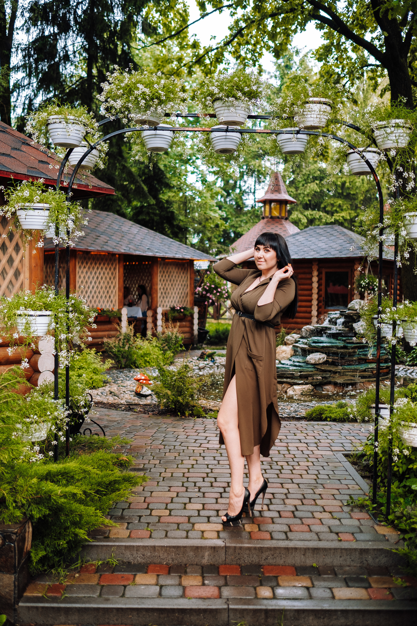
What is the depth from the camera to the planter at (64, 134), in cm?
356.5
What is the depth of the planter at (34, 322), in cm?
365.4
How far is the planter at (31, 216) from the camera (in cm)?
368.4
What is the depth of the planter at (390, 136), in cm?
351.5
